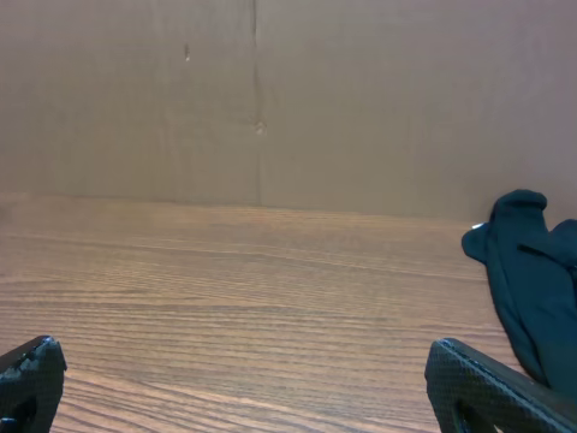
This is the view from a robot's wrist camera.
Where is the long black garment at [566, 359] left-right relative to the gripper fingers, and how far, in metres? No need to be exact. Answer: right by 0.26m
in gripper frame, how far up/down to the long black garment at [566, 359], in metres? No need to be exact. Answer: down by 0.16m
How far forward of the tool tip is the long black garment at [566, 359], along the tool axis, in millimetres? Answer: ~163mm
